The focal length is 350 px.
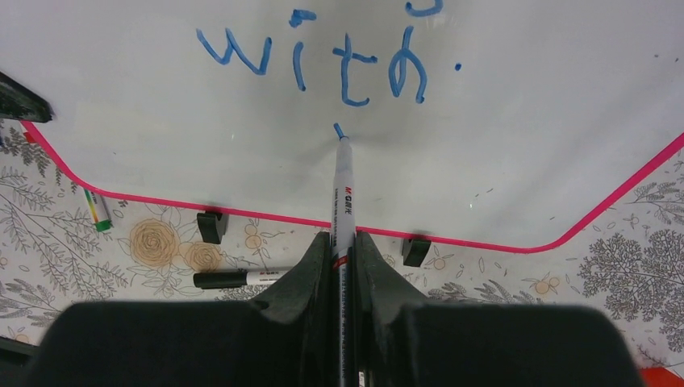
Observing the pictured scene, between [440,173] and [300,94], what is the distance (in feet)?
0.28

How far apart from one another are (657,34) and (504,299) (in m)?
0.22

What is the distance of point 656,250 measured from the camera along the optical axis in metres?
0.29

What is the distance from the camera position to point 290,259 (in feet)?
0.92

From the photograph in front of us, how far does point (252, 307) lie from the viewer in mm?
40

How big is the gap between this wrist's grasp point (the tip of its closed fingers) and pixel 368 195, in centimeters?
7.0

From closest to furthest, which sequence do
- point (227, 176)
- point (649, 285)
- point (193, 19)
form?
1. point (193, 19)
2. point (227, 176)
3. point (649, 285)

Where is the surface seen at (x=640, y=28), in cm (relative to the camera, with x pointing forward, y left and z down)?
(12.2, -10.4, -6.0)

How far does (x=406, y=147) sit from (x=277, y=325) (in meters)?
0.15

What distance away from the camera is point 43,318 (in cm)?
28.3

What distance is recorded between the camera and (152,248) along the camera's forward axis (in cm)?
27.8

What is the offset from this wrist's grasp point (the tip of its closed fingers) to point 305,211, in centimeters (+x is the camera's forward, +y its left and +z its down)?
(9.0, 2.7, -0.9)

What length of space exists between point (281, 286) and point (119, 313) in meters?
0.06

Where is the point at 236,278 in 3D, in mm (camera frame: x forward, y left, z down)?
(274, 86, 64)

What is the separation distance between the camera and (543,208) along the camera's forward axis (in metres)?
0.20

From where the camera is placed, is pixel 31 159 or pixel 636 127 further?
pixel 31 159

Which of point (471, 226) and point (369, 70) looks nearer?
point (369, 70)

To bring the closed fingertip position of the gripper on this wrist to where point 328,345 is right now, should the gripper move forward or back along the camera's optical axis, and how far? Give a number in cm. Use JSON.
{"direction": "back", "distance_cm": 5.3}

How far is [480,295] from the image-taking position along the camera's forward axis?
28.8 centimetres

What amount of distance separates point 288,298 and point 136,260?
254 mm

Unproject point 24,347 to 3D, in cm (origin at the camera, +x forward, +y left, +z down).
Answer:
(28.5, 26.4, 12.4)

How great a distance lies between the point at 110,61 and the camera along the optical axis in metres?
0.17

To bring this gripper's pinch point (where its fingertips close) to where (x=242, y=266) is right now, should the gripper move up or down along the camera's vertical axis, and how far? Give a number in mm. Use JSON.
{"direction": "down", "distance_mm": 37}

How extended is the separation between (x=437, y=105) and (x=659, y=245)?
10.47 inches

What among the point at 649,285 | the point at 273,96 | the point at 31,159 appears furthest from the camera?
the point at 649,285

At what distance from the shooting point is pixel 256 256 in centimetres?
28.1

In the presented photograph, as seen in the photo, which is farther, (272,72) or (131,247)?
(131,247)
